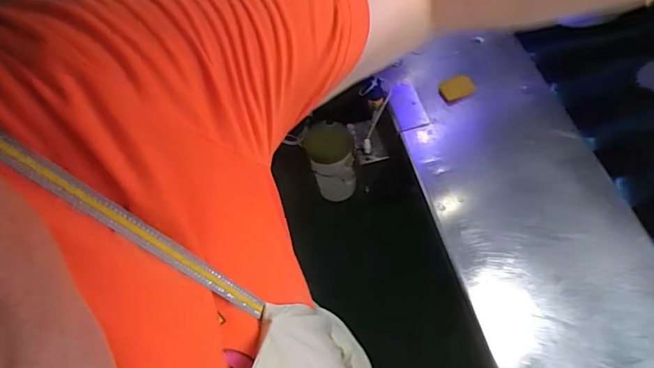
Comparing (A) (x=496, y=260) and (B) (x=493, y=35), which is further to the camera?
(B) (x=493, y=35)

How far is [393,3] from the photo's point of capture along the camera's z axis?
284 mm

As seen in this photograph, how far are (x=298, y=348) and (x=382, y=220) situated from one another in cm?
65.5

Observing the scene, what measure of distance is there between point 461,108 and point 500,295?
0.289 m

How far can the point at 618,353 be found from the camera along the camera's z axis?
0.514 m

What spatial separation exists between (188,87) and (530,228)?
521mm

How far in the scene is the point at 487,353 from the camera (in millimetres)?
540

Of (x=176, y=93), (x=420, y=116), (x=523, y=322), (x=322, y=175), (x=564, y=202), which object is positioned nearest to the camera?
(x=176, y=93)

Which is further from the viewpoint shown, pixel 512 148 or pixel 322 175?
pixel 322 175

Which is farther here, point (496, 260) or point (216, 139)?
point (496, 260)

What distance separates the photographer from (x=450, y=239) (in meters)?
0.618

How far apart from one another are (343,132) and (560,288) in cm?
39.4

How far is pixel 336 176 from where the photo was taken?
2.591ft

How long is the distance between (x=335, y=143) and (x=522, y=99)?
0.294m

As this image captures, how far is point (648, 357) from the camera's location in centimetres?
50.7

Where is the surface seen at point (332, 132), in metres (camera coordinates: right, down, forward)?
(0.010, -0.085, 0.781)

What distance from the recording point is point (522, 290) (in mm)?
562

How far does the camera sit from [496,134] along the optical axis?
68.4 cm

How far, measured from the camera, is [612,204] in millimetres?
605

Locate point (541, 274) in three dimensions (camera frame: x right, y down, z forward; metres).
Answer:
(0.259, 0.110, 0.568)

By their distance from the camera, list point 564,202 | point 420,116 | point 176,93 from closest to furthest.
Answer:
point 176,93, point 564,202, point 420,116

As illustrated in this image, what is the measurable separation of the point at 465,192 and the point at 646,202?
0.872ft

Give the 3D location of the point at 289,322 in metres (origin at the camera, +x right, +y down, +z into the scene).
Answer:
(-0.021, 0.079, 0.267)
